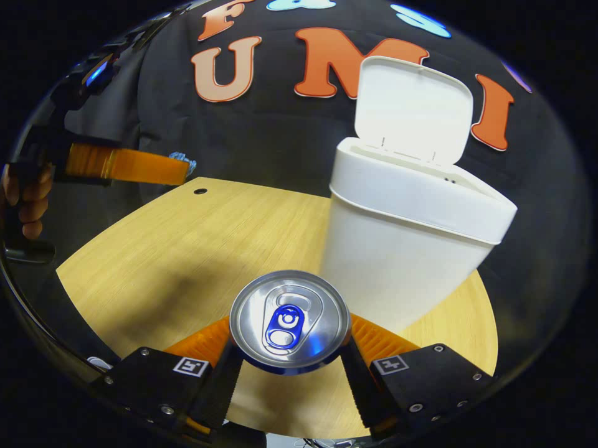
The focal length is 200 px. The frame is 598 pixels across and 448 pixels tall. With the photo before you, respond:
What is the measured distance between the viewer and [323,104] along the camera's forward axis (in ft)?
1.380

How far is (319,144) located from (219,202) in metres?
0.350

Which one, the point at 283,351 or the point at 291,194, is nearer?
the point at 283,351

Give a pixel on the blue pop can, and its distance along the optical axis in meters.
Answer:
[289,321], 0.100 meters

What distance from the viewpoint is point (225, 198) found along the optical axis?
59.0cm

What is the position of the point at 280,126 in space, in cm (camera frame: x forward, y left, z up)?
(50.3, 4.8, 31.5)

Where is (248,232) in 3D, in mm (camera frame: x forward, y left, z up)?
(459, 118, -22)

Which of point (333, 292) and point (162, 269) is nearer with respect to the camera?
point (333, 292)

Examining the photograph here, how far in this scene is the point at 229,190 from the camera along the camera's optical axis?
635mm

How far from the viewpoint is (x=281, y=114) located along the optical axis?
0.474 m

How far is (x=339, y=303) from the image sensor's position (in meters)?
0.109

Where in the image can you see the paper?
(184, 166)

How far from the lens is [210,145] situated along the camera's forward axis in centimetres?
61.5

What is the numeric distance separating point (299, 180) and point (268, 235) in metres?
0.255

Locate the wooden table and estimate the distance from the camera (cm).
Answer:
(187, 261), 35.3 cm

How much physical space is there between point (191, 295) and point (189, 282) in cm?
3.4

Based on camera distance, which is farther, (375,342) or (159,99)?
(159,99)

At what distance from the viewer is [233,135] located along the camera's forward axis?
0.565 meters

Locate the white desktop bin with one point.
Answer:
(405,242)

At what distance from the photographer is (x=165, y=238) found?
0.402 meters

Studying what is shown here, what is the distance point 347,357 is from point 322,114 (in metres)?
0.542
